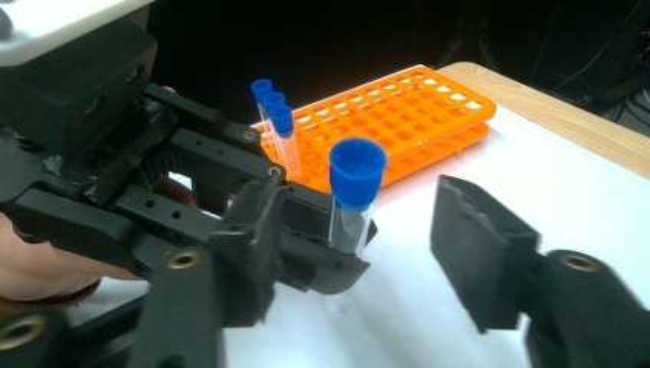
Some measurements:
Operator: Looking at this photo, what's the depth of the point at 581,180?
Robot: Depth: 31.5 centimetres.
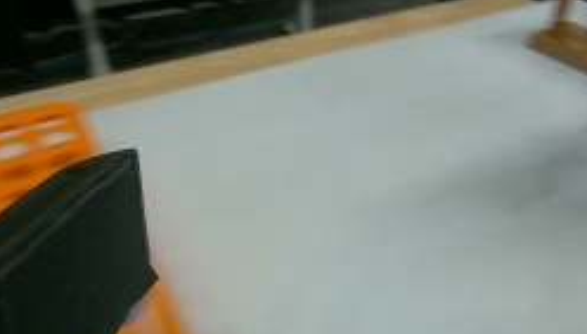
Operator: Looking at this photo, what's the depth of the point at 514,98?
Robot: Depth: 42.3 centimetres.
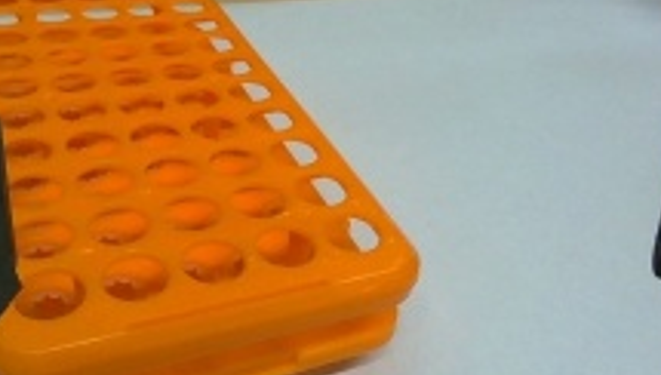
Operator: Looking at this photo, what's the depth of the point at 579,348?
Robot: Depth: 25.6 centimetres.
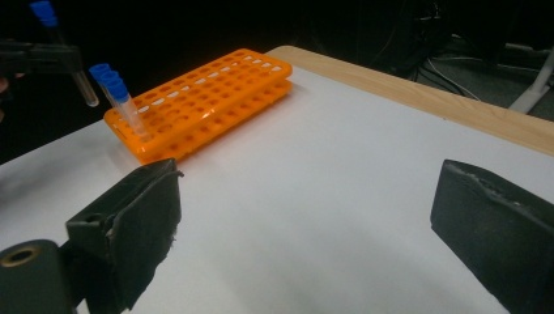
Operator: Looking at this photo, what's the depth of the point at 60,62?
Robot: Depth: 30.0 centimetres.
